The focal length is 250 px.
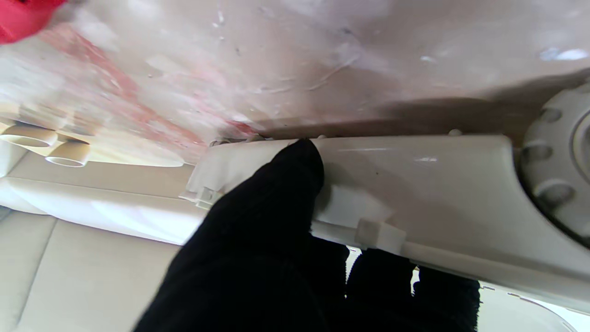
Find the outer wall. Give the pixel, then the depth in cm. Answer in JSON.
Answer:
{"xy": [437, 184], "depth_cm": 9.2}

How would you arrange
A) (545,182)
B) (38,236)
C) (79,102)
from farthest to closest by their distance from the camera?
(38,236)
(79,102)
(545,182)

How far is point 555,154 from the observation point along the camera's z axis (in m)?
0.07

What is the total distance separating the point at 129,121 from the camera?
283 mm

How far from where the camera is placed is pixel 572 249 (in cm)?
6.9

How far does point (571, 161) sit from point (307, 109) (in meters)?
0.12

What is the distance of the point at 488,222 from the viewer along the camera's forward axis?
8.1 cm

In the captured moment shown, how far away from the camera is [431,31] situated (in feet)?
0.28

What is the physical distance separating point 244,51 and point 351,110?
65 mm

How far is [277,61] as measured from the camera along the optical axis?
12.1cm

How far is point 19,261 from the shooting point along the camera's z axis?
0.49 m

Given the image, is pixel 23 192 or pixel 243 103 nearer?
pixel 243 103

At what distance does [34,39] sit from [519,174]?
0.28 m

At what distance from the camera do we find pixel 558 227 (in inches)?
2.88

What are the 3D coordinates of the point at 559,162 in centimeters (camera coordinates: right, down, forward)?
(7.7, -0.2, 7.3)

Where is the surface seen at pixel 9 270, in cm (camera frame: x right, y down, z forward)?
(-57.2, 19.9, 48.6)

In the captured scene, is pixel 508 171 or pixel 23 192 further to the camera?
pixel 23 192

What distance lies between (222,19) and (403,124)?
0.343 ft
